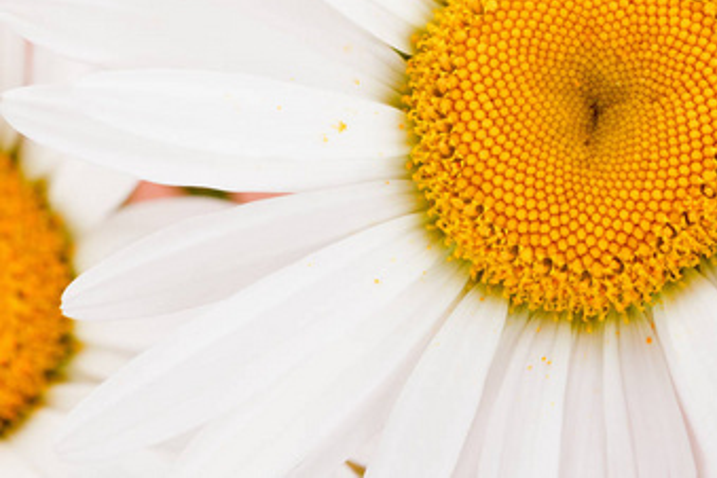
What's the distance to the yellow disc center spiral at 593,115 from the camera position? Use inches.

4.8 in

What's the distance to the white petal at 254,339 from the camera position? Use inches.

4.5 in

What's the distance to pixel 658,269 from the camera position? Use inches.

4.6 in

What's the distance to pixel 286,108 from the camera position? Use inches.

4.5 in

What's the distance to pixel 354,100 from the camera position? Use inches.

4.7 in

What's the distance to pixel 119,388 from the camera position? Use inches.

4.4 in

